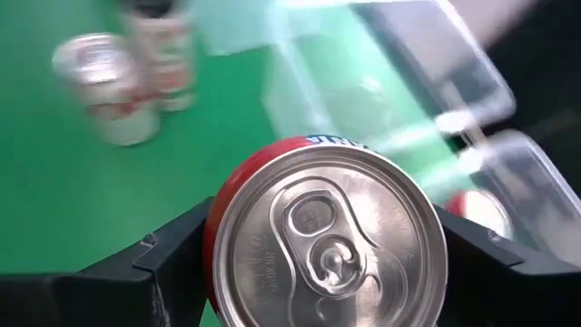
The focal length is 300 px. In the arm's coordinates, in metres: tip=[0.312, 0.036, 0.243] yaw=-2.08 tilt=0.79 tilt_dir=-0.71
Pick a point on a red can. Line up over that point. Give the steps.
Red can: at (328, 241)
Going straight down, the gripper lands at: (317, 214)
Offset right in the image ~ -0.007 m (measured in the arm's xy plane; from this camera angle, the point appears right of the landing spot)
Offset up in the image ~ -0.014 m
Image right, in the arm's axes = (cos(yaw), sin(yaw)) = (cos(-2.08), sin(-2.08)) = (-0.487, -0.873)
Image up, in the arm's axes = (-sin(yaw), cos(yaw)) = (0.873, -0.487)
Move = offset right * image right + offset up * image up = -0.007 * (-0.487, -0.873) + (-0.014) * (0.873, -0.487) = (-0.009, 0.013) m
Goal = tip + move = (0.312, 0.036) + (-0.009, 0.013) = (0.303, 0.049) m
Length of the move = sqrt((-0.009)**2 + 0.013**2) = 0.016 m
Lined up before the move (within 0.02 m)? 0.016 < 0.02, so yes
